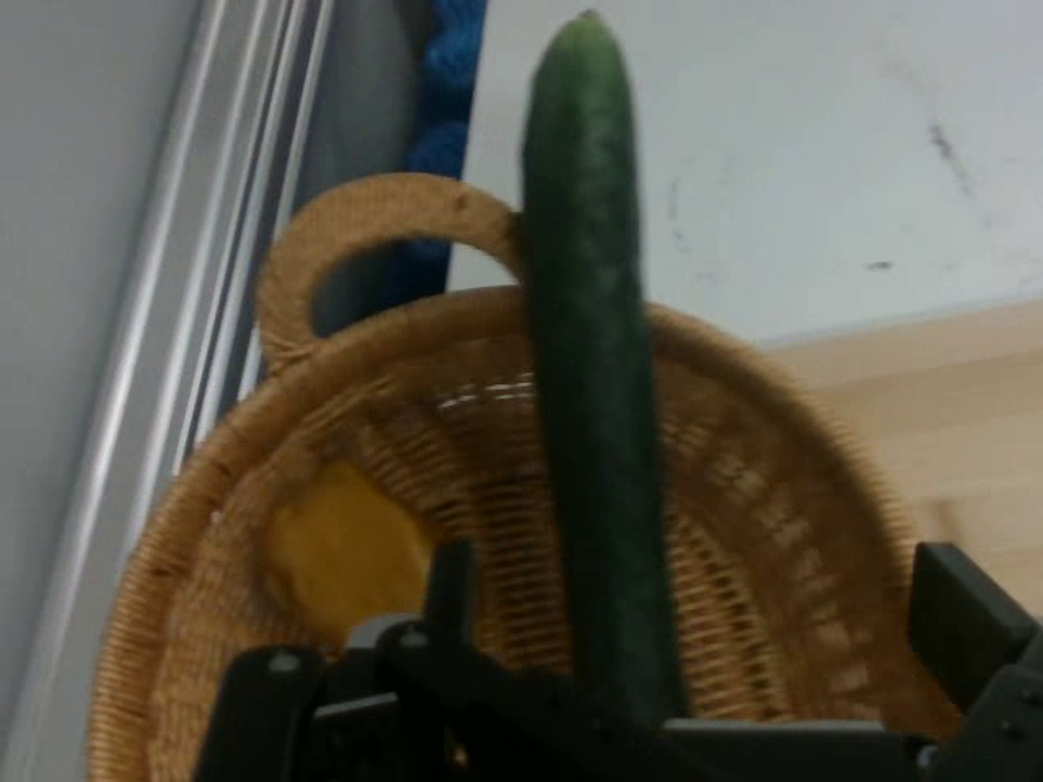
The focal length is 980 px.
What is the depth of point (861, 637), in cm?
31.1
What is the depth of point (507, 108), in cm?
50.0
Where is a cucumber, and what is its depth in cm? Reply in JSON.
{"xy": [580, 220], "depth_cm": 28.6}
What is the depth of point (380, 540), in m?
0.332
